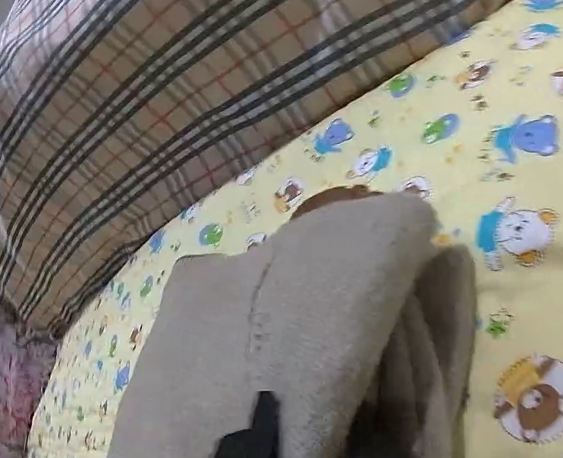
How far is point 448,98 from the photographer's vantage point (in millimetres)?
214

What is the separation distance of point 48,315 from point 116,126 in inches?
17.94

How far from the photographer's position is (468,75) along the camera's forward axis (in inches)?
8.25

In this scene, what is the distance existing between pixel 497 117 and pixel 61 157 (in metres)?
0.416

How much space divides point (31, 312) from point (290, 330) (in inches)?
28.06

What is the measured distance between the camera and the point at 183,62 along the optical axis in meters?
0.304

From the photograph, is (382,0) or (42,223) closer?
(382,0)

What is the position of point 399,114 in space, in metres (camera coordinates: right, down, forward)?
(0.078, -0.081, 0.249)

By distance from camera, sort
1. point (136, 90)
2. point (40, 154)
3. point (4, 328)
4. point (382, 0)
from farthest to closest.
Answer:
point (4, 328) → point (40, 154) → point (136, 90) → point (382, 0)

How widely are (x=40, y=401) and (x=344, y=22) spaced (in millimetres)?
782

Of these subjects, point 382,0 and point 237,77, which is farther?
point 237,77

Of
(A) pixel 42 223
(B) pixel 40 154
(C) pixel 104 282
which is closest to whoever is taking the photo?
(B) pixel 40 154

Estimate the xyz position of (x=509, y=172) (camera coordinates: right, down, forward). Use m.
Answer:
(0.101, -0.030, 0.152)

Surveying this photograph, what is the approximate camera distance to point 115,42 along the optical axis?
28.6cm

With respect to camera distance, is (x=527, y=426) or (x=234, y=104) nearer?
(x=527, y=426)

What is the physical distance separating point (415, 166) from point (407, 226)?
4.15 inches

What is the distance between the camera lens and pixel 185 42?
0.288 meters

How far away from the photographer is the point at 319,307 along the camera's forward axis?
113mm

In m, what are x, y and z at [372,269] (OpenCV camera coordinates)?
(0.026, 0.011, 0.109)

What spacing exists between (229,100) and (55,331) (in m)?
0.603

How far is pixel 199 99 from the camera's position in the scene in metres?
0.330

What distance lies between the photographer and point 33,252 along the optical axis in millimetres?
492

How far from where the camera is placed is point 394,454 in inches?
3.04
